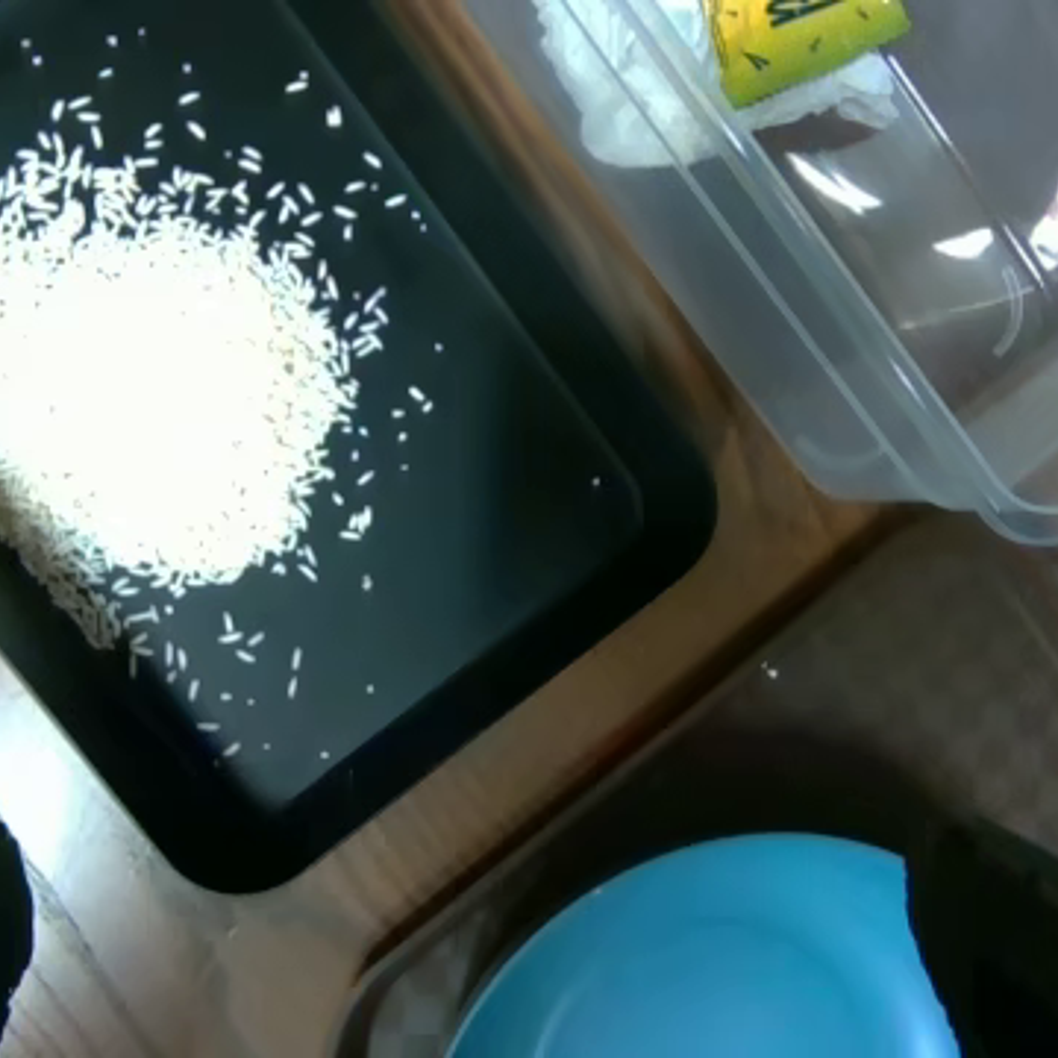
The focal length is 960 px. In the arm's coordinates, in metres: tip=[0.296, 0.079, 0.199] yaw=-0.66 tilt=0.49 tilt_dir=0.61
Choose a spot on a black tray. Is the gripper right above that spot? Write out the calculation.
Black tray: at (551, 509)
Going straight down, the gripper lands at: (357, 647)
Gap right in the picture ≈ 0.062 m
Gap up in the picture ≈ 0.043 m
Picture right, in the arm's axes = (cos(yaw), sin(yaw)) = (cos(-0.66), sin(-0.66)) = (0.790, -0.613)
Picture up, in the arm's axes = (-sin(yaw), cos(yaw)) = (0.613, 0.790)
Move = gap right × picture right + gap up × picture up = 0.062 × (0.790, -0.613) + 0.043 × (0.613, 0.790) = (0.075, -0.004) m
Goal = tip + move = (0.296, 0.079) + (0.075, -0.004) = (0.371, 0.075) m
Distance to move = √(0.075² + (-0.004)²) = 0.075 m
Lined up (within 0.02 m)? 0.075 ≥ 0.02, so no
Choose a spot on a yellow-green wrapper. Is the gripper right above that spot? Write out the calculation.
Yellow-green wrapper: at (786, 42)
Going straight down, the gripper lands at: (357, 647)
Gap right in the picture ≈ 0.121 m
Gap up in the picture ≈ 0.180 m
Picture right, in the arm's axes = (cos(yaw), sin(yaw)) = (cos(-0.66), sin(-0.66)) = (0.790, -0.613)
Picture up, in the arm's axes = (-sin(yaw), cos(yaw)) = (0.613, 0.790)
Move = gap right × picture right + gap up × picture up = 0.121 × (0.790, -0.613) + 0.180 × (0.613, 0.790) = (0.206, 0.068) m
Goal = tip + move = (0.296, 0.079) + (0.206, 0.068) = (0.502, 0.147) m
Distance to move = √(0.206² + 0.068²) = 0.217 m
Lined up (within 0.02 m)? 0.217 ≥ 0.02, so no
